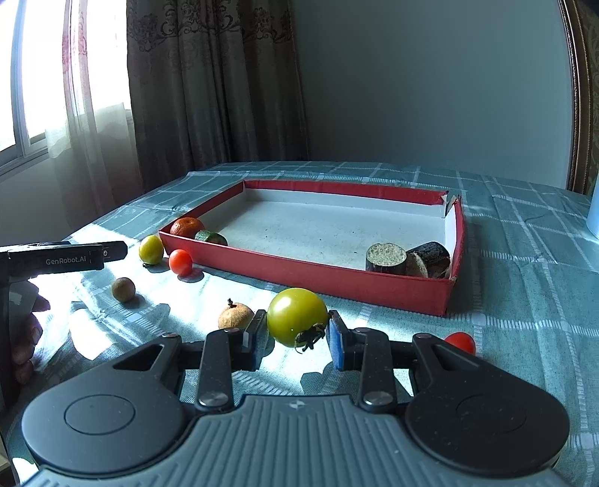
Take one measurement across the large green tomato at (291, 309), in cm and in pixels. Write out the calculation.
True size ≈ 2.3 cm
Endpoints: (279, 292), (305, 330)
Apparent size = sqrt((305 - 279)^2 + (330 - 292)^2) = 46 px
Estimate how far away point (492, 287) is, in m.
0.206
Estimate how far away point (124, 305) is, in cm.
24.0
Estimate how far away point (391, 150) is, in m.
1.119
